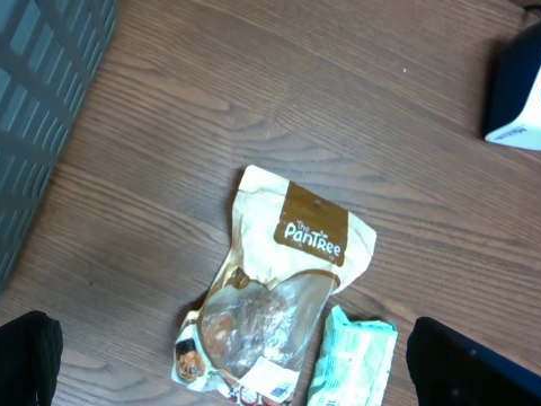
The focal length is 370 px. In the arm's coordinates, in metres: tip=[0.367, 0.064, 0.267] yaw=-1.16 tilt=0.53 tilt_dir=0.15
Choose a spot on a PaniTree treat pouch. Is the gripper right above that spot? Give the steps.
PaniTree treat pouch: at (303, 244)
Spot straight below the gripper: (189, 251)
Error right in the image ≈ 0.100 m
Error up in the image ≈ 0.011 m
Image right, in the arm's axes = (cos(yaw), sin(yaw)) = (cos(-1.16), sin(-1.16)) = (0.399, -0.917)
Image up, in the arm's axes = (-sin(yaw), cos(yaw)) = (0.917, 0.399)
Move = error right × image right + error up × image up = 0.100 × (0.399, -0.917) + 0.011 × (0.917, 0.399) = (0.050, -0.087) m
New position = tip + move = (0.367, 0.064) + (0.050, -0.087) = (0.417, -0.023) m
Distance to move = √(0.050² + (-0.087)²) = 0.100 m
Lined up (within 0.02 m)? 0.100 ≥ 0.02, so no
